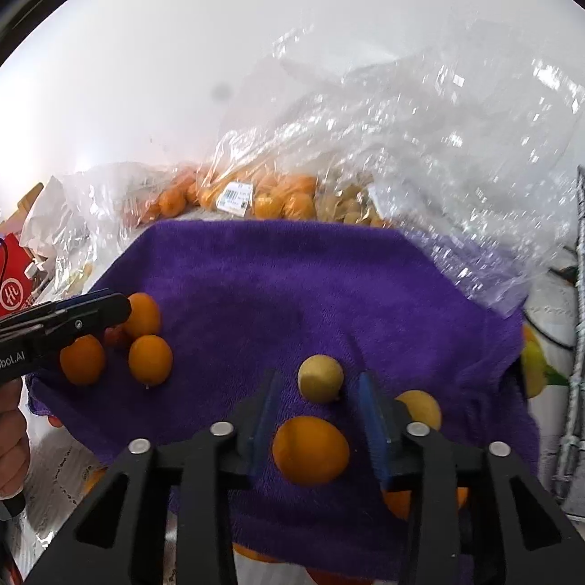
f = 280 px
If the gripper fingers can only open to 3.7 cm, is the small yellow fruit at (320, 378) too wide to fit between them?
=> No.
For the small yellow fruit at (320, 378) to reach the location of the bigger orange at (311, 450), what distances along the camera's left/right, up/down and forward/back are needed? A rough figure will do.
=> Left: 0 cm, down: 2 cm, back: 3 cm.
